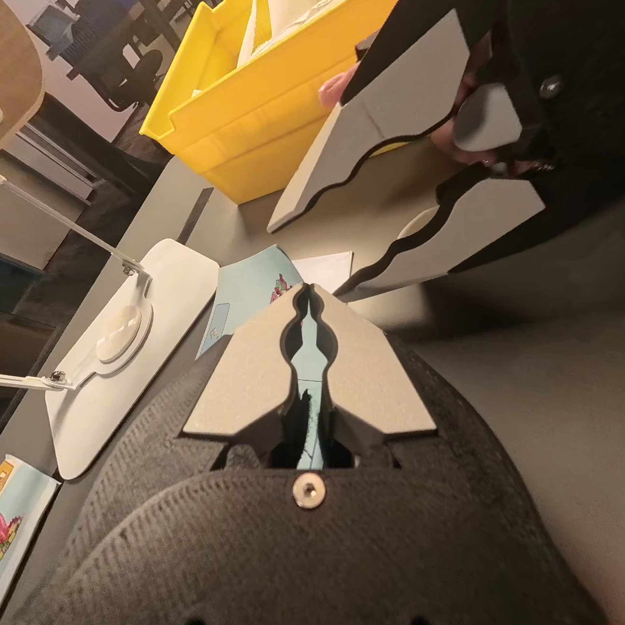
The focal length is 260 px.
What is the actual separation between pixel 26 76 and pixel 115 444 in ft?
0.893

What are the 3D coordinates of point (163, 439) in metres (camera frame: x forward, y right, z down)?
(0.062, -0.035, 0.030)

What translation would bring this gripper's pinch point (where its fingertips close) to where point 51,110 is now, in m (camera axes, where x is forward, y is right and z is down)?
(1.694, -1.839, -1.405)

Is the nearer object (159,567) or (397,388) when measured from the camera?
(159,567)

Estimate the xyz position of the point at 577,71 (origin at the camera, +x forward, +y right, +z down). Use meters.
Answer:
(0.078, 0.079, -0.072)

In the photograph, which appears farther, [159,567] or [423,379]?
[423,379]

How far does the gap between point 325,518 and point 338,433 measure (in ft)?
0.091

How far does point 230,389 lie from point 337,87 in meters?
0.141

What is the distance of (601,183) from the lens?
0.093m

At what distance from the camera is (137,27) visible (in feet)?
4.759

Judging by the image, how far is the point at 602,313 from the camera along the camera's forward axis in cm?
11.5

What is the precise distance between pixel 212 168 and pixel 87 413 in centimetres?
25.6

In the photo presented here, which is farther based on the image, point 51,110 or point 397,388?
point 51,110

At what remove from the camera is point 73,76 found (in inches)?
68.44

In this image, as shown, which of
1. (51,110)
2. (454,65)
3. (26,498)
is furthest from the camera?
(51,110)

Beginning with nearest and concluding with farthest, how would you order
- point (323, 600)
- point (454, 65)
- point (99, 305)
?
point (323, 600)
point (454, 65)
point (99, 305)

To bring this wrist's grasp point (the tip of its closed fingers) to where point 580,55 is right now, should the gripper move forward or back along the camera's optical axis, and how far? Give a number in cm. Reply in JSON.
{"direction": "back", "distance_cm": 7.6}

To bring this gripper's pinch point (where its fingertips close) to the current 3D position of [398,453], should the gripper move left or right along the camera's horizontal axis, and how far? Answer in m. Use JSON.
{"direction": "right", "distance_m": 0.020}

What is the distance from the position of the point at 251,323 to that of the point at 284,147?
0.185 meters

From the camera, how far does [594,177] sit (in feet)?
0.304

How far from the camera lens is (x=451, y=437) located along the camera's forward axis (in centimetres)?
6.4

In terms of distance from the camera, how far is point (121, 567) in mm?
41

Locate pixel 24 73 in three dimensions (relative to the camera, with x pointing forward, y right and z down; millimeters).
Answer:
(177, -194, -162)

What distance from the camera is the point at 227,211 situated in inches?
11.73

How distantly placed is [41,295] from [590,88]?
144.07 inches

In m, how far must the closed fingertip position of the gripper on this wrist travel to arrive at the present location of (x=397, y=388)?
0.088

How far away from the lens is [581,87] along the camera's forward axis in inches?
3.15
